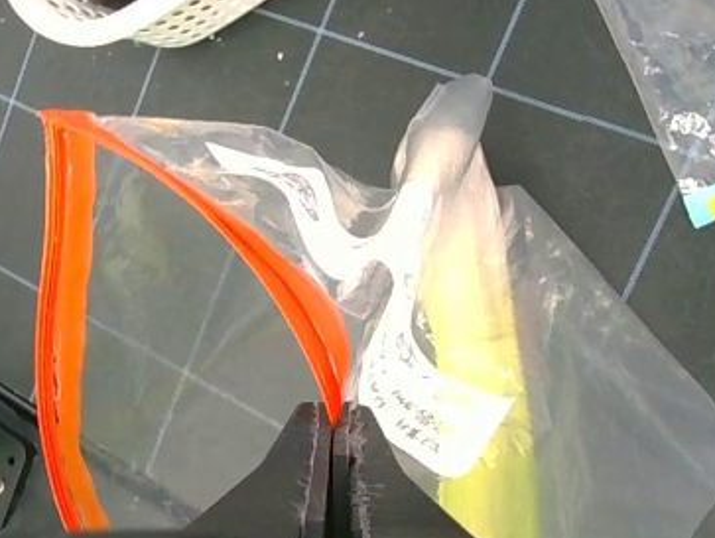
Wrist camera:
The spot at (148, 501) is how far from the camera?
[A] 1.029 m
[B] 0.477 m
B

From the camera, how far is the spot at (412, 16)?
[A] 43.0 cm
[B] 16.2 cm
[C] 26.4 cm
A

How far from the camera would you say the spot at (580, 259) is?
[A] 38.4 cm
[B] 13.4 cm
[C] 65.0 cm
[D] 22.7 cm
A

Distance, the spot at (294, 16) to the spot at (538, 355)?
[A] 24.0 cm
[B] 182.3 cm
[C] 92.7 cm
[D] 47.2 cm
A

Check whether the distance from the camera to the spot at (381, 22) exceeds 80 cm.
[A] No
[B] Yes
A

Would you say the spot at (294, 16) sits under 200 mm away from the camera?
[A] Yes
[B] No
B

